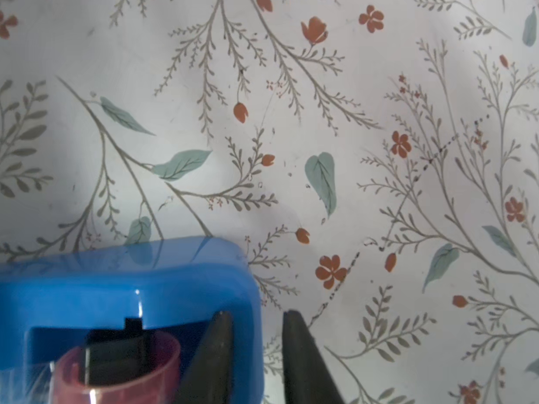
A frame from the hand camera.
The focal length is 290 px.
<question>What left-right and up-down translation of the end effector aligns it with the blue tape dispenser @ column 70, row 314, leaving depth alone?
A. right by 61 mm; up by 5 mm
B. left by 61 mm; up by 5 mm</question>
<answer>B</answer>
